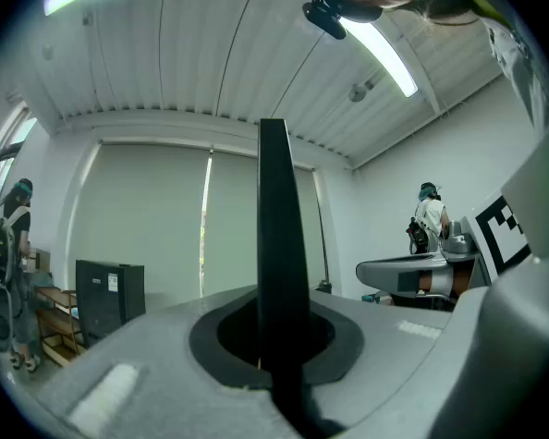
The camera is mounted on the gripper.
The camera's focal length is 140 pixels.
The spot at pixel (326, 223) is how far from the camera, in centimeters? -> About 217.8 cm.
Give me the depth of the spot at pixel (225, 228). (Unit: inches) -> About 61.0 in.
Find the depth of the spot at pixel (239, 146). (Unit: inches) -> About 69.4 in.
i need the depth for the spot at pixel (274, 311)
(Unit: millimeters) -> About 66 mm.
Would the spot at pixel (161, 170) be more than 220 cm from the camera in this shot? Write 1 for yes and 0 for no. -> 0
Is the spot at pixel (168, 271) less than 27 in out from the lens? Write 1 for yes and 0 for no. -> 0
